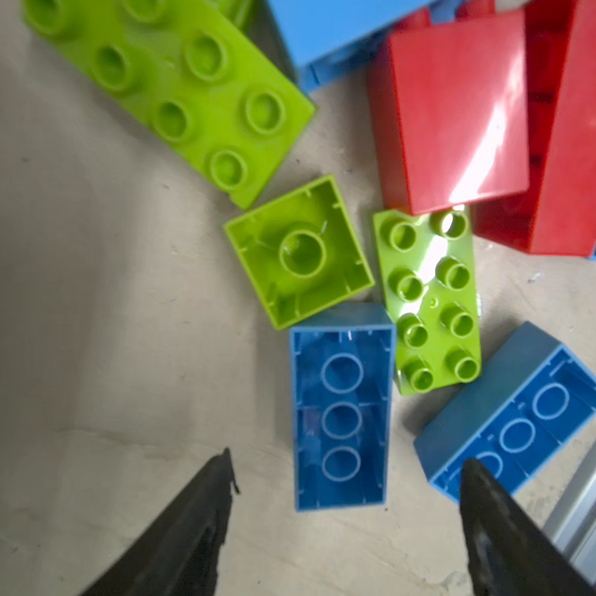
To move the view from the blue lego seen at (516,414) over to the small lime green lego seen at (296,244), should the frame pan right or left?
Answer:
left
Put a dot at the midpoint of the blue lego seen at (516,414) and the small lime green lego seen at (296,244): is the blue lego seen at (516,414) to the dot's right or left?
Answer:
right
Suppose the image is a map with north at the bottom. Is the small lime green lego seen at (296,244) north of the blue lego seen at (516,414)?
Answer:
no
